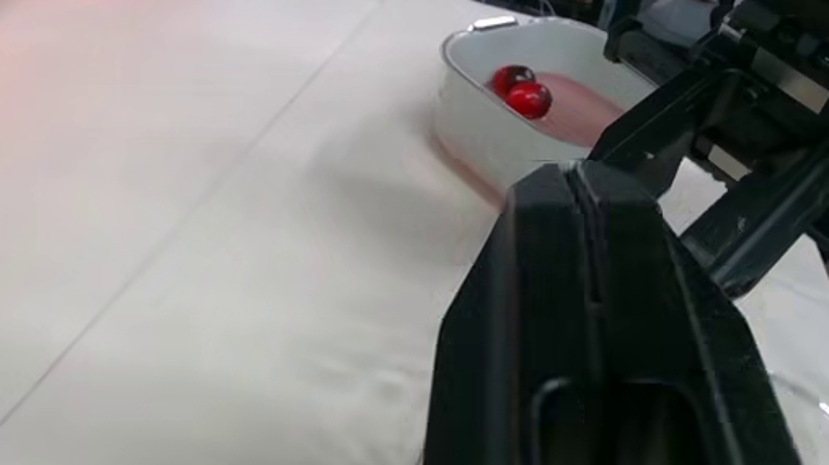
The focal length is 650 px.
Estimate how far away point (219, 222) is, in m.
0.351
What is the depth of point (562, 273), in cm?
6.6
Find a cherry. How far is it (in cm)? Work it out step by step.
Pixel: (529, 98)
Edge pixels: (512, 87), (548, 110)
Size in the image = sqrt((548 - 512)^2 + (110 - 87)^2) = 43 px
Actual size: about 2.9 cm
Depth = focal length * actual size / size in the image = 650 * 2.9 / 43 = 43.8 cm
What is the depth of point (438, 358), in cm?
6.8
